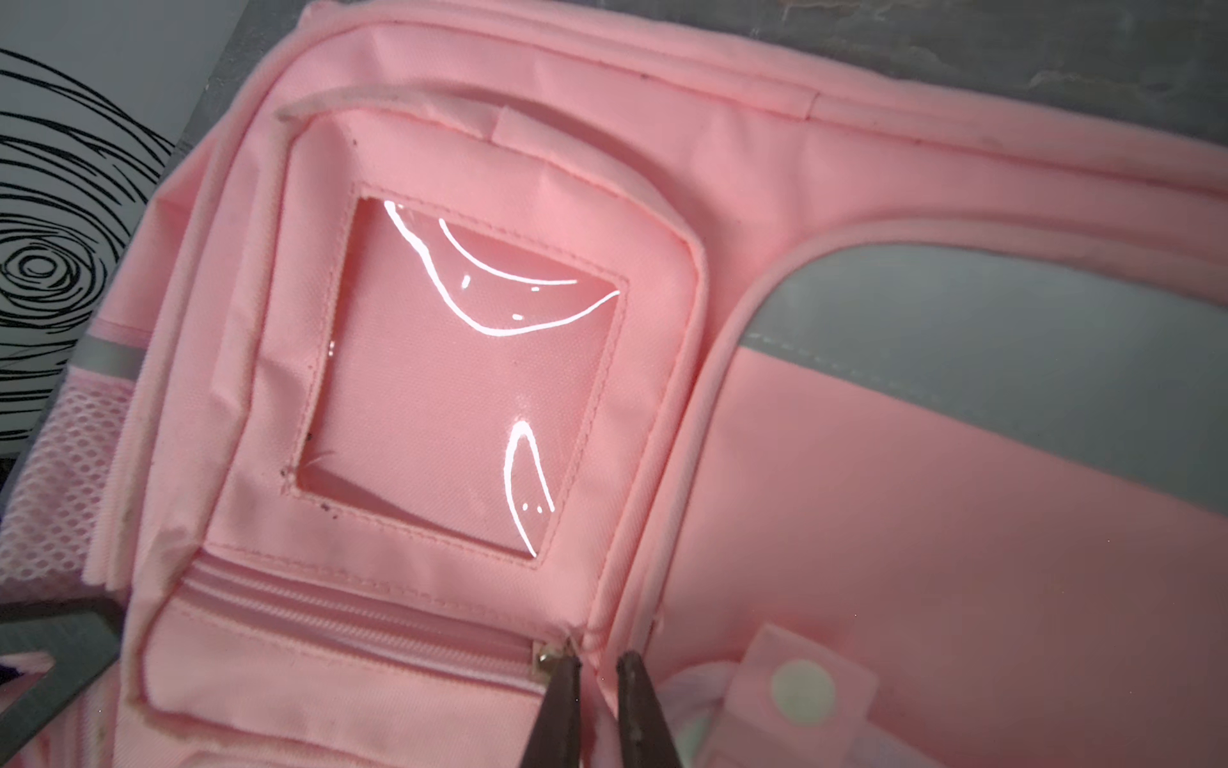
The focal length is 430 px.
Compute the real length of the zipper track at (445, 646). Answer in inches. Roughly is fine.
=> In the real world, the longest dimension of the zipper track at (445, 646) is about 4 in.
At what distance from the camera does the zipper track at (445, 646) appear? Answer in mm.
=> Relative to the camera, the zipper track at (445, 646) sits at a depth of 107 mm.
